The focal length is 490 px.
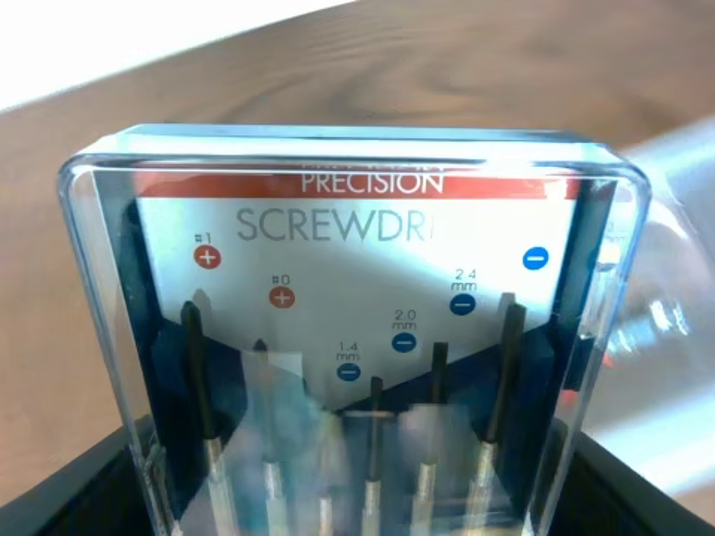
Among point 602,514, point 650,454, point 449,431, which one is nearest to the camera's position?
point 602,514

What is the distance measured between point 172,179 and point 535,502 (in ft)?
0.29

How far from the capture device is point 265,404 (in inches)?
3.38

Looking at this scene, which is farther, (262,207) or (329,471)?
(329,471)

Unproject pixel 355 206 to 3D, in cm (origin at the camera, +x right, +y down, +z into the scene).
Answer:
(0.0, -0.9, 7.1)

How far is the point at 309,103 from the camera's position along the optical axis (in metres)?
0.44

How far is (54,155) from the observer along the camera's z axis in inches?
16.99

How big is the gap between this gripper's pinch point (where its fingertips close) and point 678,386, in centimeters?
38.1

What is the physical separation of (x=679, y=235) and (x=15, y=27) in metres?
0.55

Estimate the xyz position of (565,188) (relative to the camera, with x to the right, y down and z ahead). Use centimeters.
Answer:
(3.1, -1.2, 7.1)

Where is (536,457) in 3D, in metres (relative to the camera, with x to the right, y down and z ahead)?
(0.033, 0.035, 0.090)

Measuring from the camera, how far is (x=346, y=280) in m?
0.08

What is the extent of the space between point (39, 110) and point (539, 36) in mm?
466

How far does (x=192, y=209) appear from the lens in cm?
7.0

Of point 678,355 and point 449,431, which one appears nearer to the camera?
point 449,431

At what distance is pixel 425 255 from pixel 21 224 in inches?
18.18

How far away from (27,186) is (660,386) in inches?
21.97

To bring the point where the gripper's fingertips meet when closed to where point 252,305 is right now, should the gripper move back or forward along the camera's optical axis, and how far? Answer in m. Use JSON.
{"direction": "back", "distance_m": 0.017}

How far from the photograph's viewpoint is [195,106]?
439 mm

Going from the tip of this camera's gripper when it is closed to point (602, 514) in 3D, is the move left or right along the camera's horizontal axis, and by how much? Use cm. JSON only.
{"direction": "right", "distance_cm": 3.6}

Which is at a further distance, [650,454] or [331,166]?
[650,454]

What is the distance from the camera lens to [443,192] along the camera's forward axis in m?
0.07

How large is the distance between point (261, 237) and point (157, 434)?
1.64 inches

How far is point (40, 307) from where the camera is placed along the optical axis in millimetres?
404

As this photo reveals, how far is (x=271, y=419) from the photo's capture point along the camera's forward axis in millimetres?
87

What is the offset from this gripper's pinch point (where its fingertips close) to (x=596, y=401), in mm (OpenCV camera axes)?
(187, 70, 279)

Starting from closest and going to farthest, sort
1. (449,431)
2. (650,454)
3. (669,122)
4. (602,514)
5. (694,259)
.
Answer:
(602,514), (449,431), (650,454), (694,259), (669,122)
